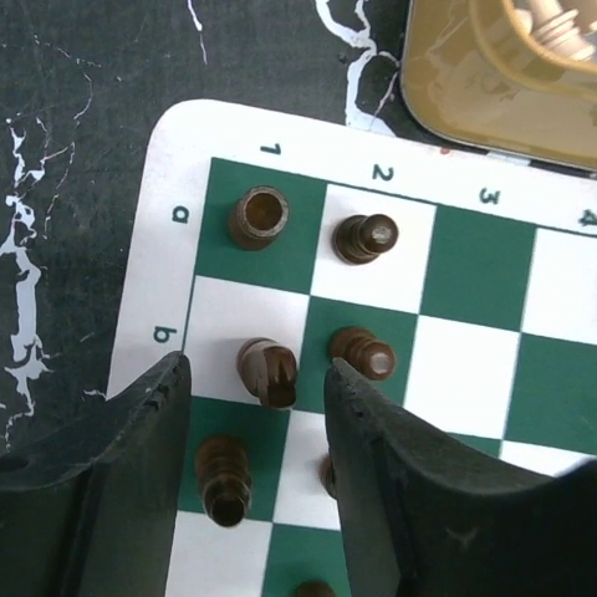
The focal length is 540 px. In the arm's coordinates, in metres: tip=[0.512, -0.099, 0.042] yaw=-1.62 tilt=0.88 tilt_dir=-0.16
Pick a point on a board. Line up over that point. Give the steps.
Board: at (578, 304)
Where the gripper would land: (255, 367)
Error right in the image ≈ 0.113 m
Error up in the image ≈ 0.019 m
Image right, in the arm's axes = (cos(yaw), sin(yaw)) = (cos(-1.62), sin(-1.62)) = (-0.049, -0.999)
Image up, in the arm's axes = (-sin(yaw), cos(yaw)) = (0.999, -0.049)
Move = error right × image right + error up × image up = 0.113 × (-0.049, -0.999) + 0.019 × (0.999, -0.049) = (0.013, -0.114) m
Target = tip + move = (0.512, -0.099) + (0.013, -0.114) = (0.525, -0.213) m
Length of the move = √(0.013² + (-0.114)²) = 0.115 m
Already lined up (within 0.02 m)? 0.115 ≥ 0.02, so no
